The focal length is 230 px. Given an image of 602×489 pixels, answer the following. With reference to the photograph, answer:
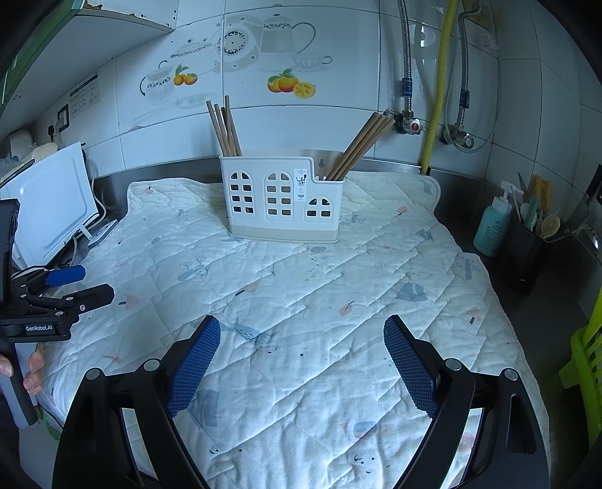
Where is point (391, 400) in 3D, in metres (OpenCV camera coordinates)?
(0.085, 0.134, 0.172)

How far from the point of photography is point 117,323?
22.7 cm

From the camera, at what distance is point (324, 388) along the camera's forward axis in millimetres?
187

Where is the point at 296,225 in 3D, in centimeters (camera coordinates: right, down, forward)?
(-0.6, -4.9, 36.9)

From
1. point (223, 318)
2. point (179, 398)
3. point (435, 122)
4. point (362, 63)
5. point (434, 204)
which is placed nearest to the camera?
point (179, 398)

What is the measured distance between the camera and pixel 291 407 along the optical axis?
0.172 m

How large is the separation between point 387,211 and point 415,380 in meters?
0.459

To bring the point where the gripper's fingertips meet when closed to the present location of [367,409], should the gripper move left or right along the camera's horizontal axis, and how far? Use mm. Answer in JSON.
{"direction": "right", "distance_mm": 59}

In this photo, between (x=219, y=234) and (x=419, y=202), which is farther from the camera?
(x=419, y=202)

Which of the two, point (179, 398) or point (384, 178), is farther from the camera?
point (384, 178)

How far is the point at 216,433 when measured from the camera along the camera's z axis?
0.146 meters

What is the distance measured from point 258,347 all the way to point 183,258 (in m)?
0.209

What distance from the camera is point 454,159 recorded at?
0.433 metres

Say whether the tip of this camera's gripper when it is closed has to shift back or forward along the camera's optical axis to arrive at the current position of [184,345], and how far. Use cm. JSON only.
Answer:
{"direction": "back", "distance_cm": 5.0}

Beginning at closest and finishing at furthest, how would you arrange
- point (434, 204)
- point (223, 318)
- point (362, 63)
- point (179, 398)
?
point (179, 398), point (223, 318), point (362, 63), point (434, 204)

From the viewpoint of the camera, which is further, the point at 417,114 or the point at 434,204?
the point at 434,204

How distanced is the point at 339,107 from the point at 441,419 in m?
0.507

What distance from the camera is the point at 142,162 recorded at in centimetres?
48.0

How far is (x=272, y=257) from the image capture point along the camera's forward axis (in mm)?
348

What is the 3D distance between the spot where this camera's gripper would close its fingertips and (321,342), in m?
0.116

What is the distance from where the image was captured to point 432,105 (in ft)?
1.212

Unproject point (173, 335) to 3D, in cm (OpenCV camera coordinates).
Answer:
(-14.6, 9.2, 22.7)

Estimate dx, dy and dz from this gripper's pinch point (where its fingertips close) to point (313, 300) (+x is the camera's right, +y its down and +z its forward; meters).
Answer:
(0.015, 0.018, 0.151)

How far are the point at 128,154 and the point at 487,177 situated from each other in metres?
0.967

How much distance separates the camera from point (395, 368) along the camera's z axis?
19.8 centimetres

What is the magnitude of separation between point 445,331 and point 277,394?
0.203 metres
